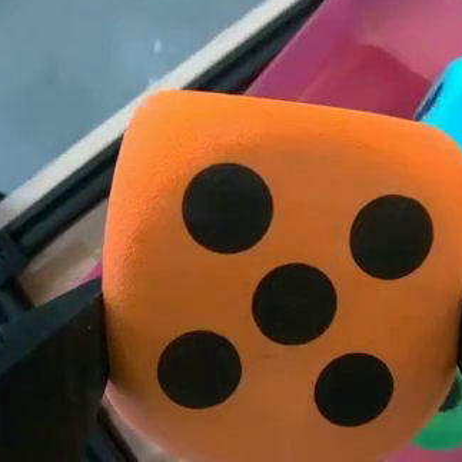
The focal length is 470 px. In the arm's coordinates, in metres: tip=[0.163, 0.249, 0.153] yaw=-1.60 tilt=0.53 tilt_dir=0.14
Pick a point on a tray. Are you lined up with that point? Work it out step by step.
Tray: pixel (354, 19)
Spot straight below the gripper: (285, 289)
Offset right in the image ≈ 0.043 m
Offset up in the image ≈ 0.162 m
Image right, in the arm's axes = (cos(yaw), sin(yaw)) = (cos(-1.60), sin(-1.60)) = (-0.029, -1.000)
Image up, in the arm's axes = (-sin(yaw), cos(yaw)) = (1.000, -0.029)
Move = offset right * image right + offset up * image up = 0.043 * (-0.029, -1.000) + 0.162 * (1.000, -0.029) = (0.161, -0.048) m
Target = tip + move = (0.163, 0.249) + (0.161, -0.048) = (0.324, 0.201) m
Distance to move = sqrt(0.161^2 + (-0.048)^2) = 0.168 m
Lined up (within 0.02 m)? 0.168 >= 0.02, so no
